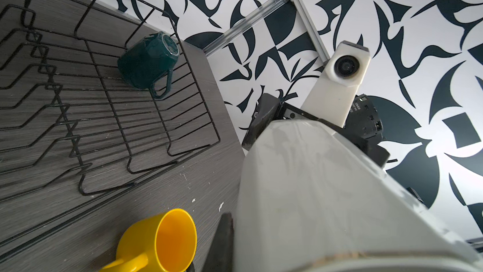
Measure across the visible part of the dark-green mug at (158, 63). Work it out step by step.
Real size ≈ 12.6 cm
Edges: (129, 84), (178, 49)
Size in the image = √((178 - 129)² + (84 - 49)²) = 60 px
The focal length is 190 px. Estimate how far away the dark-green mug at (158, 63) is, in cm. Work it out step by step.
Distance from the camera = focal length · real size / size in the image = 190 · 12.6 / 60 = 39.9 cm
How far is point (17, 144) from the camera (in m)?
0.25
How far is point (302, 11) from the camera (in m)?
0.77
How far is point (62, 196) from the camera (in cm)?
27.2
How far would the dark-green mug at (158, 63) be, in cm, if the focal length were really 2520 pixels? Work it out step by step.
Distance from the camera = focal length · real size / size in the image = 2520 · 12.6 / 60 = 529.2 cm
